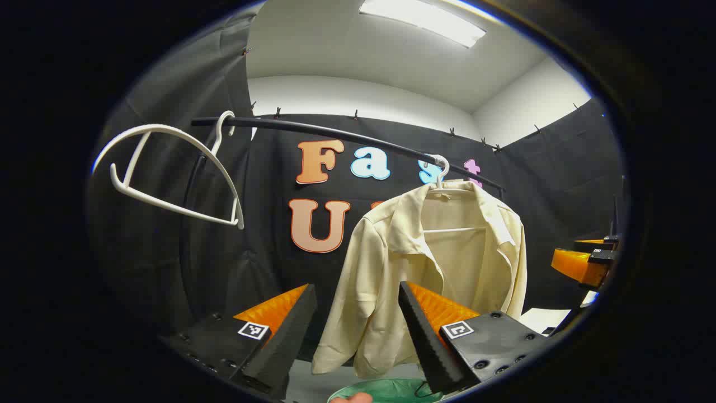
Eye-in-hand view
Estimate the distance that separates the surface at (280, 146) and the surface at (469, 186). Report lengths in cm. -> My estimate is 105.4 centimetres.
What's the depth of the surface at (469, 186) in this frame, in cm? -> It's 36.5 centimetres away.
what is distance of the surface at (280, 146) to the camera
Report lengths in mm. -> Maybe 1002 millimetres.
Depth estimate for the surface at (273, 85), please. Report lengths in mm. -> Looks like 1524 millimetres.
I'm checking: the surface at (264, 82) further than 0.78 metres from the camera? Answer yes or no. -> Yes
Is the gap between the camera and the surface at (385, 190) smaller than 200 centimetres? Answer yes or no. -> Yes
